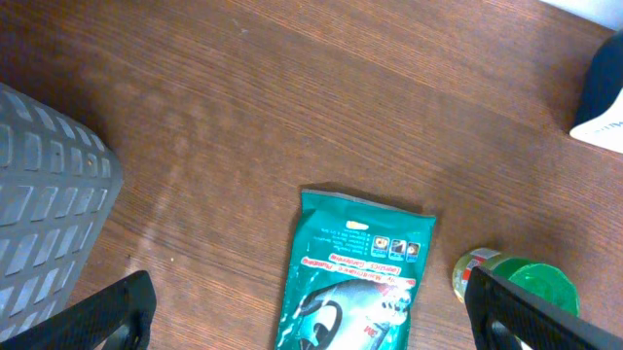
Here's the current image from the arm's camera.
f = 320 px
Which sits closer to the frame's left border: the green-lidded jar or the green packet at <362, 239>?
the green packet
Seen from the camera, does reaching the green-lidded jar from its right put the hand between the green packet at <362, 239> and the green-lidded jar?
no
